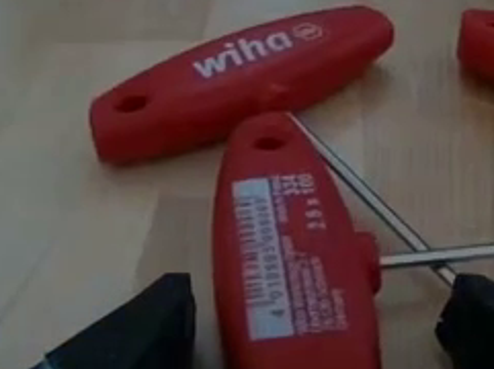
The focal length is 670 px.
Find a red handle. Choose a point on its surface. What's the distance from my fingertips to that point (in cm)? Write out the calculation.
Where the fingertips would meet: at (326, 298), depth ~ 10.9 cm
Red handle: at (294, 265), depth ~ 10.4 cm
Ahead = object depth - fingertip depth = 10.4 - 10.9 = -0.5 cm
Right of the fingertips ~ -0.6 cm
Down from the fingertips ~ -0.6 cm
Straight-line distance = sqrt(ahead**2 + right**2 + down**2) = sqrt((-0.5)**2 + (-0.6)**2 + (-0.6)**2) = 1.0 cm
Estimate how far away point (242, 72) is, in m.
0.15
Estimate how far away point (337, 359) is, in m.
0.09
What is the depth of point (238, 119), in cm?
14.5
